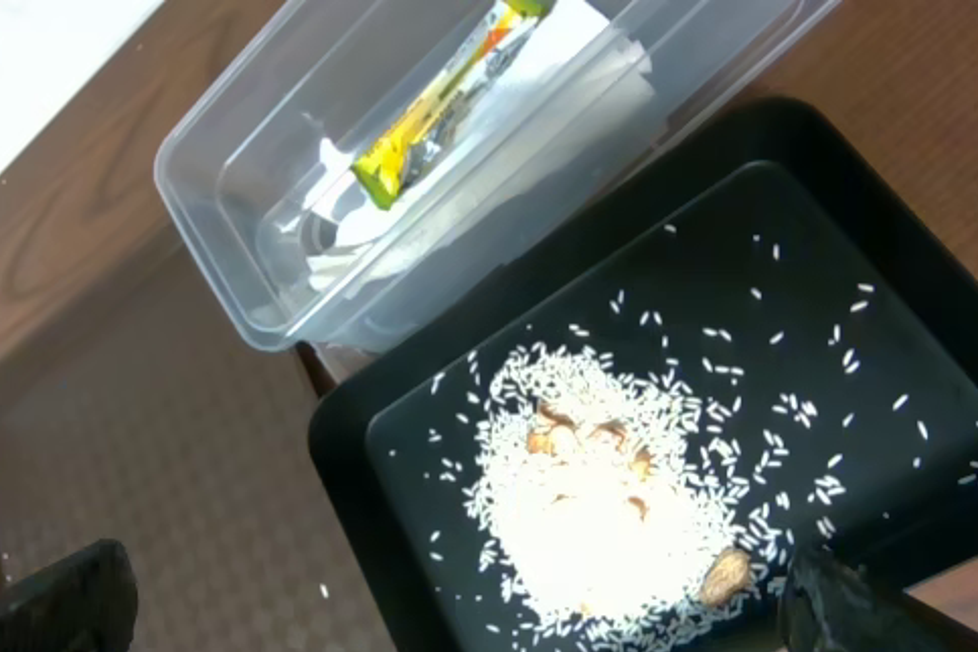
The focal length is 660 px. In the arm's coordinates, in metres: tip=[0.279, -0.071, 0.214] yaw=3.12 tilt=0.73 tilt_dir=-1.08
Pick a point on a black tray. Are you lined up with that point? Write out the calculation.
Black tray: pixel (768, 181)
Spot straight below the gripper: (650, 527)
Error right in the image ≈ 0.061 m
Error up in the image ≈ 0.155 m
Image right, in the arm's axes = (cos(yaw), sin(yaw)) = (cos(3.12), sin(3.12)) = (-1.000, 0.022)
Image up, in the arm's axes = (-sin(yaw), cos(yaw)) = (-0.022, -1.000)
Move = error right × image right + error up × image up = 0.061 × (-1.000, 0.022) + 0.155 × (-0.022, -1.000) = (-0.064, -0.154) m
New position = tip + move = (0.279, -0.071) + (-0.064, -0.154) = (0.215, -0.225) m
Distance to move = √((-0.064)² + (-0.154)²) = 0.167 m
Lined up (within 0.02 m)? 0.167 ≥ 0.02, so no
